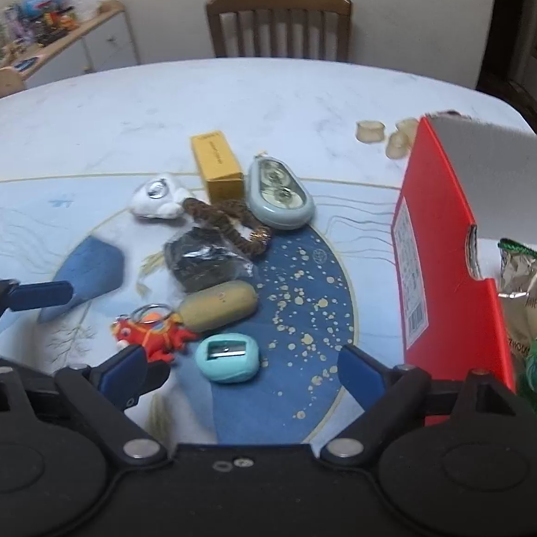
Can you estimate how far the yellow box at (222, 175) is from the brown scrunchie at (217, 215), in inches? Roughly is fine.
2 inches.
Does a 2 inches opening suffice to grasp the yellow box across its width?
Yes.
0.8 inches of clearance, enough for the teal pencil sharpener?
No.
